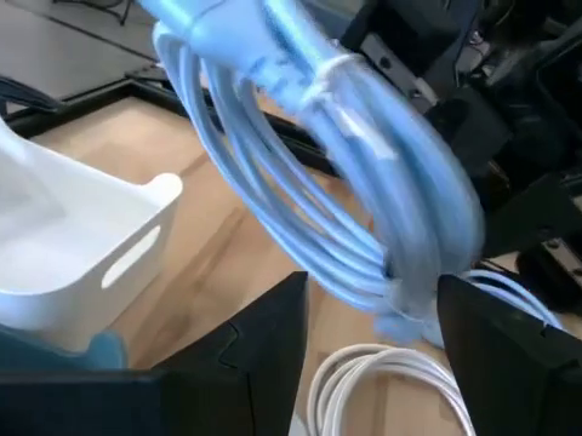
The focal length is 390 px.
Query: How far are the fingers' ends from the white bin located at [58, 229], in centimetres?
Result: 31.4cm.
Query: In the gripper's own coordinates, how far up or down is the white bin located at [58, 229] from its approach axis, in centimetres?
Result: Down: 5.9cm.
